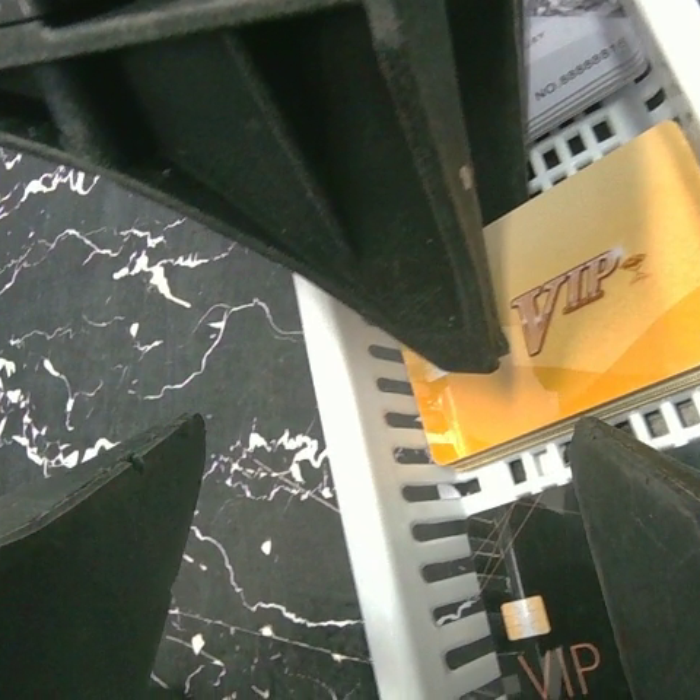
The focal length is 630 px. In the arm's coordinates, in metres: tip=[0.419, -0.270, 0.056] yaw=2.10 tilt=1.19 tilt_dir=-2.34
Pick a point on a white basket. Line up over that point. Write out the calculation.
White basket: at (404, 495)
Spot straight below the gripper: (385, 430)
Gap right in the picture ≈ 0.002 m
Gap up in the picture ≈ -0.014 m
Picture right, in the arm's axes = (cos(yaw), sin(yaw)) = (cos(2.10), sin(2.10)) = (-0.505, 0.863)
Picture up, in the arm's axes = (-sin(yaw), cos(yaw)) = (-0.863, -0.505)
Move = gap right * picture right + gap up * picture up = 0.002 * (-0.505, 0.863) + (-0.014) * (-0.863, -0.505) = (0.011, 0.009) m
Goal = tip + move = (0.419, -0.270) + (0.011, 0.009) = (0.430, -0.261) m
Length of the move = sqrt(0.011^2 + 0.009^2) = 0.014 m
Lined up before moving (within 0.02 m)? 0.014 < 0.02, so yes
